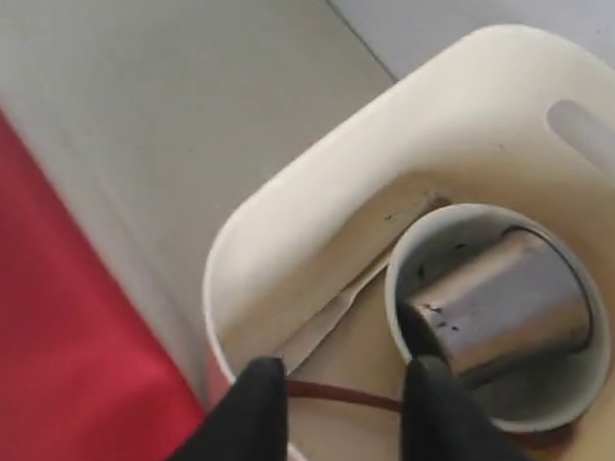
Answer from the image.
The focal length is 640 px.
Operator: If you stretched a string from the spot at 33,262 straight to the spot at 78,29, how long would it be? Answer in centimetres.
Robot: 16.6cm.
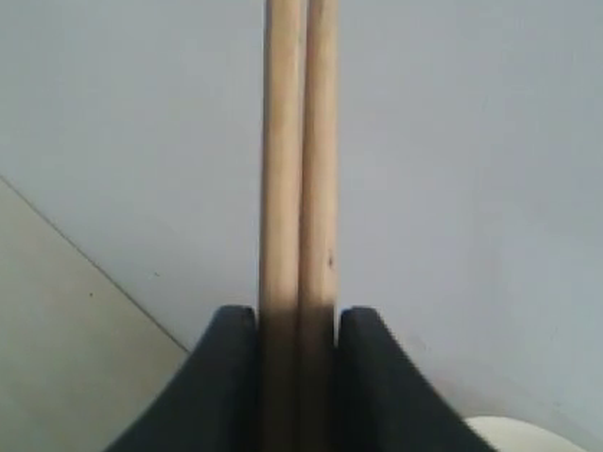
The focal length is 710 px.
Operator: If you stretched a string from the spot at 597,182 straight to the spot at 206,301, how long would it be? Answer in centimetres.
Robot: 24.7cm.
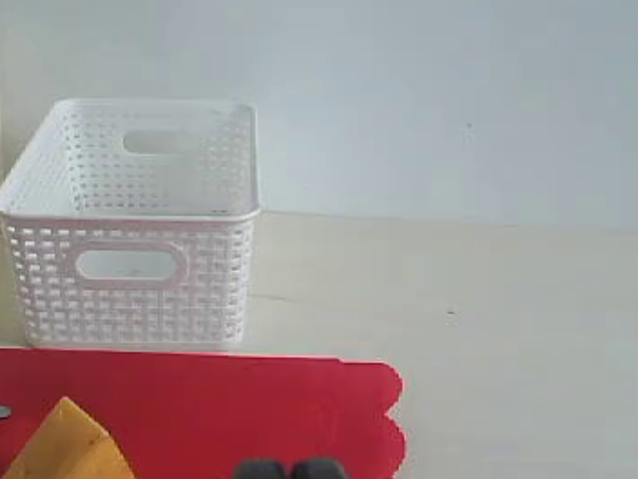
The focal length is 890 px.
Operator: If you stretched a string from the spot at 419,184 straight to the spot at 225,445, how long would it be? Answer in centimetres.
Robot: 32.5cm.
